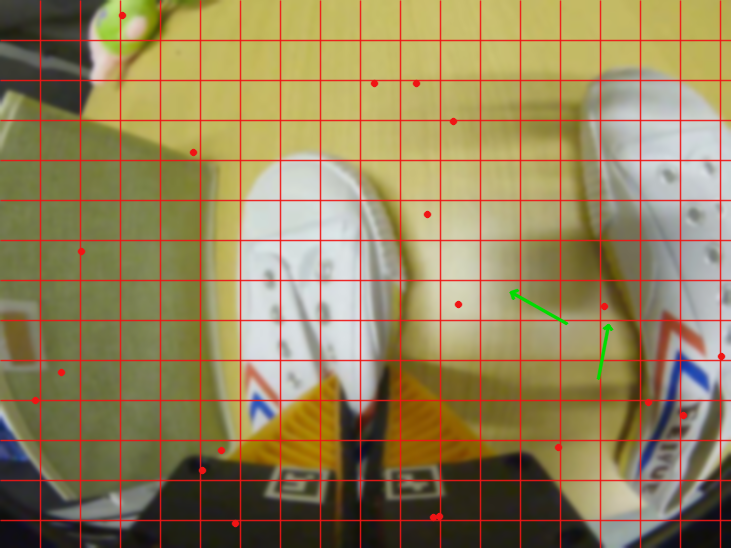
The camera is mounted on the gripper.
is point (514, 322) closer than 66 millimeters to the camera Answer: Nope.
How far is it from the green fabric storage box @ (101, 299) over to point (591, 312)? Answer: 266 millimeters.
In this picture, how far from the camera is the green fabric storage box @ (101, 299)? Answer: 157 millimeters.
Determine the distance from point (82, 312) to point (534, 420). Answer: 256 millimeters.
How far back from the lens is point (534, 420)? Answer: 137 millimeters.
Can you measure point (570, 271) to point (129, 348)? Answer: 255 millimeters.
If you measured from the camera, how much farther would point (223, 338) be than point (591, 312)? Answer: 102 millimeters.
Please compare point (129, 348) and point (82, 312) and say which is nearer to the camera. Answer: Point (82, 312).
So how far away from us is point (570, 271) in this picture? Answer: 137 millimeters.
